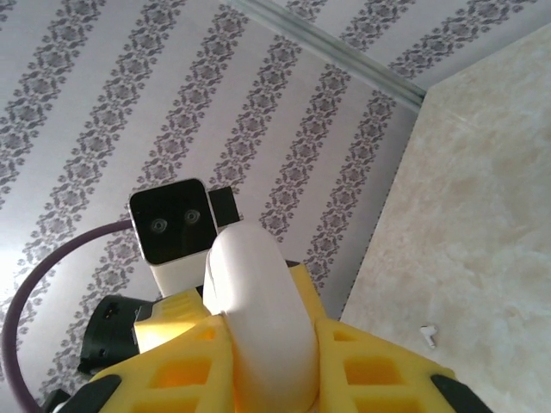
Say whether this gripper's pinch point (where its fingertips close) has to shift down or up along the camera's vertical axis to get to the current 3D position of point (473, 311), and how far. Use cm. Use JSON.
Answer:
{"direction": "down", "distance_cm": 9.4}

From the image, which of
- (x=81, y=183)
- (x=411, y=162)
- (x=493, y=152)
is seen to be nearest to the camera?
(x=493, y=152)

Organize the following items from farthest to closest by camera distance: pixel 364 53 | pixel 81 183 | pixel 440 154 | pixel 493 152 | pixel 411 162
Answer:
pixel 364 53 > pixel 411 162 > pixel 81 183 > pixel 440 154 > pixel 493 152

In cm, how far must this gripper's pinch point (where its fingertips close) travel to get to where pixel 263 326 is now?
1.6

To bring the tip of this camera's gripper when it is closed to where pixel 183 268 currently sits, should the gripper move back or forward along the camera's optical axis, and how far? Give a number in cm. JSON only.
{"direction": "forward", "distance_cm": 9.3}

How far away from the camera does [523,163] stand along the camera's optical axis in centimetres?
45.2

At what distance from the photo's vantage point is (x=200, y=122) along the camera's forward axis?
73.4 centimetres

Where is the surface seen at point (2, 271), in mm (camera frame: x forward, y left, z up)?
(646, 528, -118)

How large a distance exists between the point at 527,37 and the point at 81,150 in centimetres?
82.9

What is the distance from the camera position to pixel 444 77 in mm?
747

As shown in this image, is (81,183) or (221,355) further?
(81,183)

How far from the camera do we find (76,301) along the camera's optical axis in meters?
0.674

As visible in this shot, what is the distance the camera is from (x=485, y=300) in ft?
1.379

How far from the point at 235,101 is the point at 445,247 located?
1.696ft

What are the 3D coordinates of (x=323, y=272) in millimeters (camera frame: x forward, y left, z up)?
(795, -111, -146)

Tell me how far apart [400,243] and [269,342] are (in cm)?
60.9

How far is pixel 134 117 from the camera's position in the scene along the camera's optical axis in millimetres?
703

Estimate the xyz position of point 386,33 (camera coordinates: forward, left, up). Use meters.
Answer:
(0.697, -0.229, 0.368)

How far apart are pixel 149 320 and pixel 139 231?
2.64 inches

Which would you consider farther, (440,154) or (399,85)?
(399,85)

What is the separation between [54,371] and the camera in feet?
2.179

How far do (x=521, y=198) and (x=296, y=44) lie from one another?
1.896 ft

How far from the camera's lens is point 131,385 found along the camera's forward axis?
0.061 meters

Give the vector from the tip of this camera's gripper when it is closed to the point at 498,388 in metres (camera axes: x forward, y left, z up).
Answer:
(0.267, -0.240, -0.157)

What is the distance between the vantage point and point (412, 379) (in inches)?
2.48

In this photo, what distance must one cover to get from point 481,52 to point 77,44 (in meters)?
0.794
